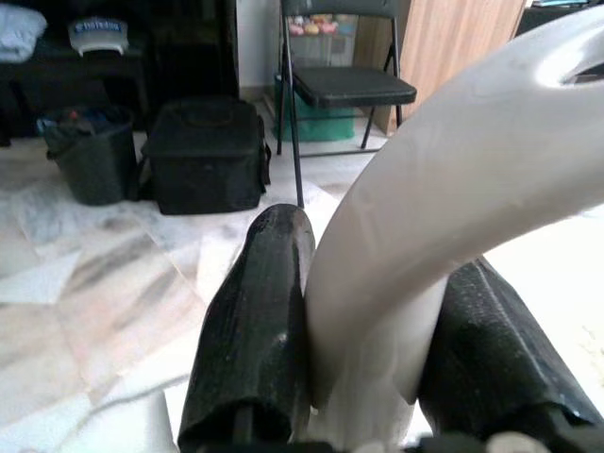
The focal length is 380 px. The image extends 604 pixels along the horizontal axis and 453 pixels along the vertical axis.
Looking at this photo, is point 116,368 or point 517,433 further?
point 116,368

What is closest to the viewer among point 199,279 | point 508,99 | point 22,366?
point 508,99

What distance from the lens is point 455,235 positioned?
70 mm

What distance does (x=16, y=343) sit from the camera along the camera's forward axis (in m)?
0.880

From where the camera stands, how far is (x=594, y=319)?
1030 millimetres

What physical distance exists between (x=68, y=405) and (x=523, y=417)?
94.7 cm

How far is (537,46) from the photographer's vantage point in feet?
0.247

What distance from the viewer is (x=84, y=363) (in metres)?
0.849

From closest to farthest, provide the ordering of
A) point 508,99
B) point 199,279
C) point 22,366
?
point 508,99
point 22,366
point 199,279

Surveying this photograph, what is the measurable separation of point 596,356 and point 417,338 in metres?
1.178

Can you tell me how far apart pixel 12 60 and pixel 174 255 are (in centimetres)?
77.7

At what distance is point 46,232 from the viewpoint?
1179 mm

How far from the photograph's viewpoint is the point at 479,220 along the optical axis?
6.7 centimetres

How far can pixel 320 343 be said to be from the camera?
0.210ft

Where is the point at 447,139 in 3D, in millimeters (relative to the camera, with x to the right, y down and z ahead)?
(27, -15, 70)

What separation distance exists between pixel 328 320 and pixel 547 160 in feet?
0.139

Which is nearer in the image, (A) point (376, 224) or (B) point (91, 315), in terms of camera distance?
(A) point (376, 224)

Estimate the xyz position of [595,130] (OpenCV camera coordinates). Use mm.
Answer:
(42, -13, 53)

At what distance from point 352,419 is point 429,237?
3.7 centimetres

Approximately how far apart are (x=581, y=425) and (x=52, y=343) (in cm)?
106.5

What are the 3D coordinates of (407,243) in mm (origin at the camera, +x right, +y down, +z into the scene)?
(20, 5, 72)

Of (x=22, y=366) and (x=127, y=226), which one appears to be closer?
(x=22, y=366)

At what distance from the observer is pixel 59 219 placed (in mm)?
1234
